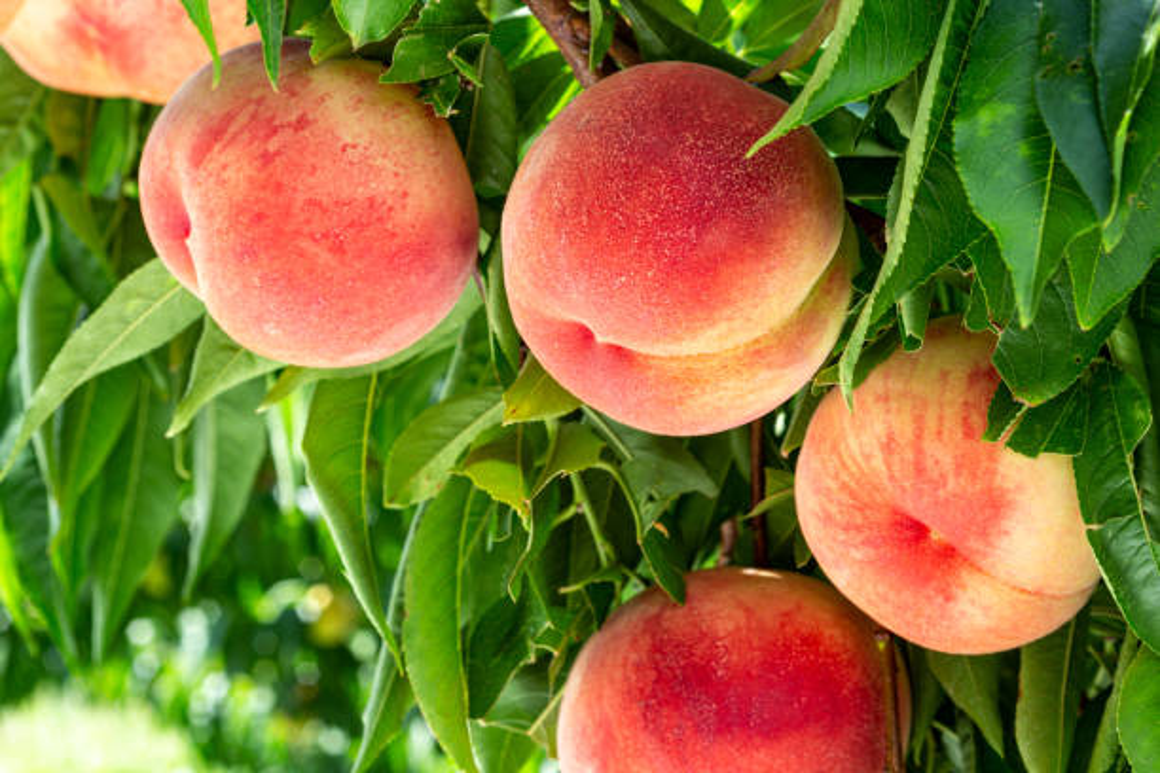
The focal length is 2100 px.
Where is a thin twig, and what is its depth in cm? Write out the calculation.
Pixel: (757, 491)
Edges: (757, 419), (761, 565)
Size in pixels = √((761 - 757)² + (565 - 419)²) = 146 px
Real size ≈ 3.6 cm
Distance from the camera = focal length · real size / size in pixels = 2100 · 3.6 / 146 = 51.8 cm
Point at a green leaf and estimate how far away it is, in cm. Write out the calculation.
Pixel: (347, 482)
Edges: (332, 381), (393, 650)
Size in pixels = √((393 - 332)² + (650 - 381)²) = 276 px
Real size ≈ 6.8 cm
Distance from the camera = focal length · real size / size in pixels = 2100 · 6.8 / 276 = 51.7 cm
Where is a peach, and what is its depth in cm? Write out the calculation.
Pixel: (677, 249)
Edges: (616, 74), (738, 423)
Size in pixels = √((738 - 616)² + (423 - 74)²) = 370 px
Real size ≈ 7.3 cm
Distance from the camera = focal length · real size / size in pixels = 2100 · 7.3 / 370 = 41.4 cm
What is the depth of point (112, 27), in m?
0.528
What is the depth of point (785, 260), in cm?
41.6
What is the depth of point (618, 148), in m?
0.415
